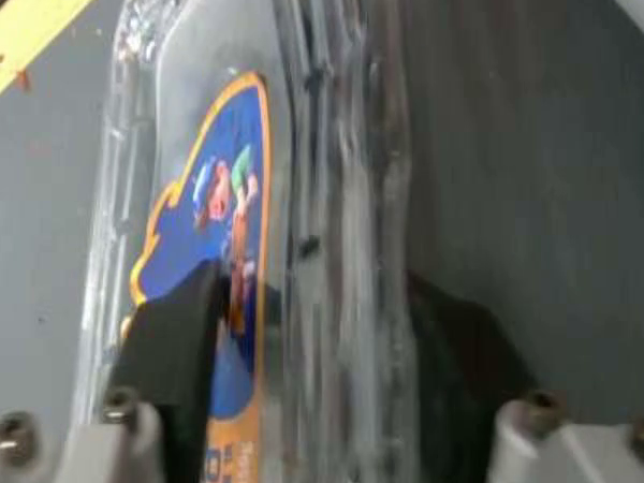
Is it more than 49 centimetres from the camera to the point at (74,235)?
no

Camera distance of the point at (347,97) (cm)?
roughly 14.5 centimetres

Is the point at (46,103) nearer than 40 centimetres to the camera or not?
yes

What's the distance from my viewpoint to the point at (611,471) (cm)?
roughly 7.6 centimetres

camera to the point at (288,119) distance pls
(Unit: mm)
roughly 144 millimetres

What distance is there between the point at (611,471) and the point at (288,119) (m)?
roughly 0.097 metres

